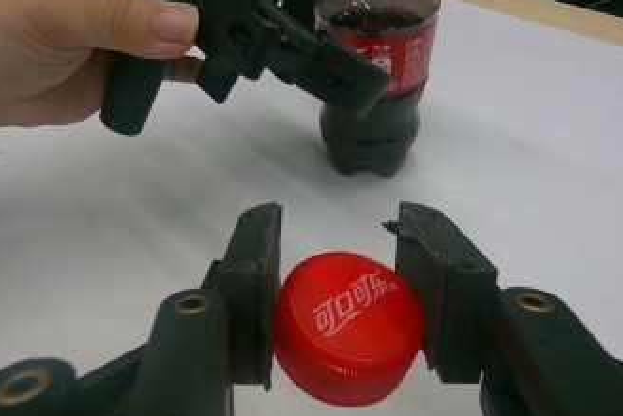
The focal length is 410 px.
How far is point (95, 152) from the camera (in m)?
0.301
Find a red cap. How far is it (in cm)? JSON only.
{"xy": [348, 327], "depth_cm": 7.8}
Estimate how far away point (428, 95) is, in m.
0.315
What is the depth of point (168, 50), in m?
0.146
